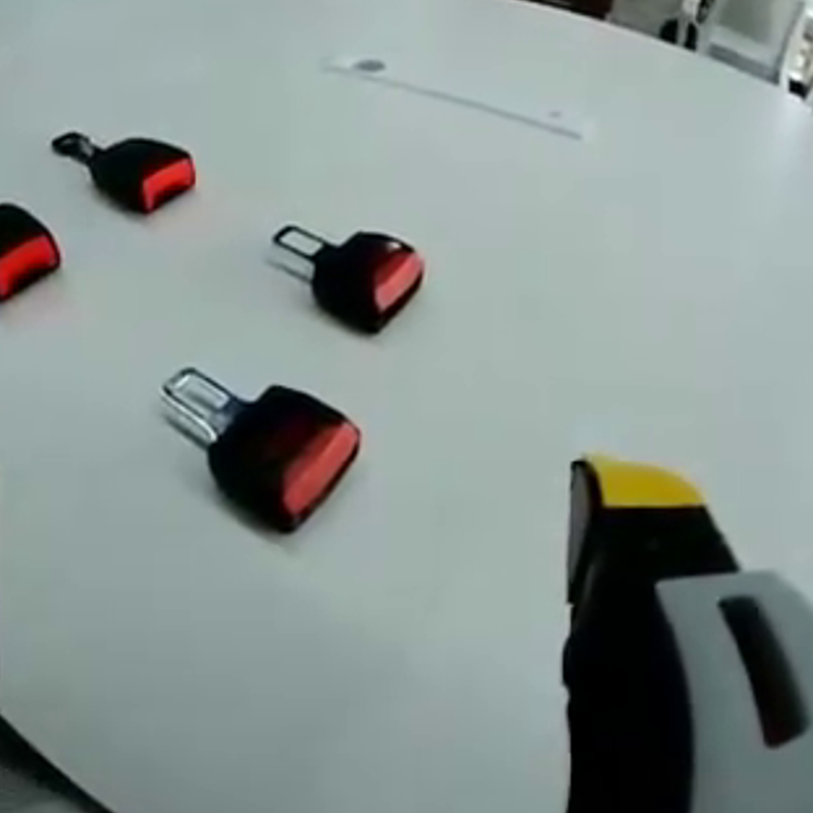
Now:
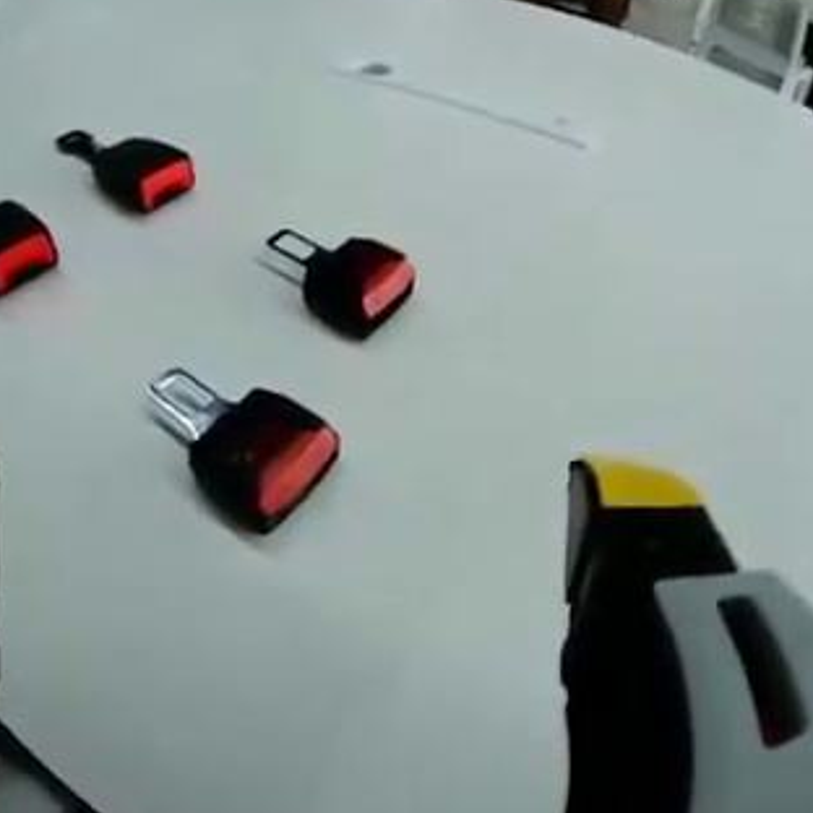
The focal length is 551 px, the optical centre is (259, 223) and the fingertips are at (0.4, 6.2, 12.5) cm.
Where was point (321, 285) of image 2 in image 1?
[330, 280]
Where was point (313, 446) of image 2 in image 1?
[335, 442]
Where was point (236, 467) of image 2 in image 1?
[259, 466]
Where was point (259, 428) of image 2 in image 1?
[279, 426]
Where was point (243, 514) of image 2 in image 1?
[266, 514]
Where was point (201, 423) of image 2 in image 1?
[219, 423]
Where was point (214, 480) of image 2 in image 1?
[235, 481]
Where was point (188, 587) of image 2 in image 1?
[210, 591]
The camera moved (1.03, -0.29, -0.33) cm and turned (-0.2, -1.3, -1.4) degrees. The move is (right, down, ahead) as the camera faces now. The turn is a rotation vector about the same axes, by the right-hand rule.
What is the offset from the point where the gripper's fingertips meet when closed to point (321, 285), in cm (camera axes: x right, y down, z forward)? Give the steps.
Match in image 1: (330, 280)
Lens distortion: small
Corrected for the turn = (330, 280) rotated by (0.2, 1.3, 1.4) degrees = (341, 280)
Disparity in x = 341 - 321 = 20 px
Pixels from centre = 341 - 259 = 82 px
Depth = (focal length · move right - pixels from centre · move ahead) / disparity = (551 · 1.03 - 82 · (-0.33)) / 20 = (567.53 - (-27.06)) / 20 = 594.59 / 20 = 29.7 cm
Right of the camera = (x - centre x) · depth / focal length = (321 - 259) · 29.7 / 551 = 3.3 cm
Down from the camera = (y - centre y) · depth / focal length = (285 - 223) · 29.7 / 551 = 3.3 cm
From the fingertips = (right, down, depth) - fingertips = (3.3, 3.3, 29.7) - (0.4, 6.2, 12.5) = (2.9, -2.9, 17.2) cm
If I closed now, would that point be between the fingertips? no
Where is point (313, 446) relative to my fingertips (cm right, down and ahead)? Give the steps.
Match in image 1: (335, 442)
Lens distortion: small
Corrected for the turn = (335, 442) rotated by (0.2, 1.3, 1.4) degrees = (342, 442)
Disparity in x = 342 - 313 = 29 px
Pixels from centre = 342 - 259 = 83 px
Depth = (focal length · move right - pixels from centre · move ahead) / disparity = (551 · 1.03 - 83 · (-0.33)) / 29 = (567.53 - (-27.39)) / 29 = 594.92 / 29 = 20.5 cm
Right of the camera ≈ 2.2 cm
Down from the camera ≈ 8.8 cm
From the fingertips = (right, down, depth) - fingertips = (2.2, 8.8, 20.5) - (0.4, 6.2, 12.5) = (1.8, 2.6, 8.0) cm
If I closed now, would that point be between the fingertips? no
